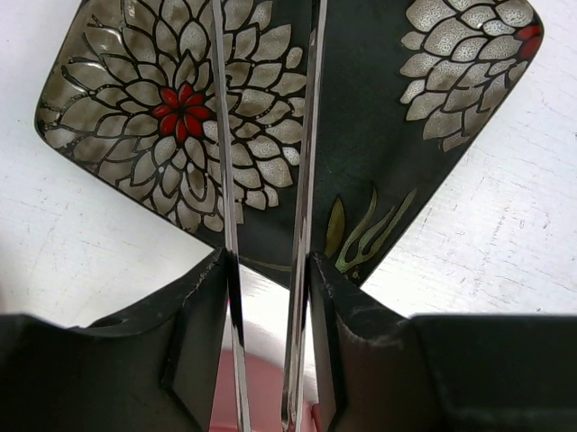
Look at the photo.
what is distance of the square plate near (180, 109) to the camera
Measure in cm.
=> The distance between the lens and the square plate near (180, 109) is 18.6 centimeters.
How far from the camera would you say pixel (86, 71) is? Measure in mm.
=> The distance between the lens and pixel (86, 71) is 168 millimeters.
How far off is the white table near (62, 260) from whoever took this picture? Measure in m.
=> Relative to the camera, the white table near (62, 260) sits at a depth of 0.212 meters.
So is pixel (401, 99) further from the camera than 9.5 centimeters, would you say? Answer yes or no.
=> yes
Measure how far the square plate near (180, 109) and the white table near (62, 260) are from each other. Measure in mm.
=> The estimated distance from the white table near (62, 260) to the square plate near (180, 109) is 118 millimeters.
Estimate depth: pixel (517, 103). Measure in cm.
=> From where the picture was taken, pixel (517, 103) is about 21.2 centimeters away.
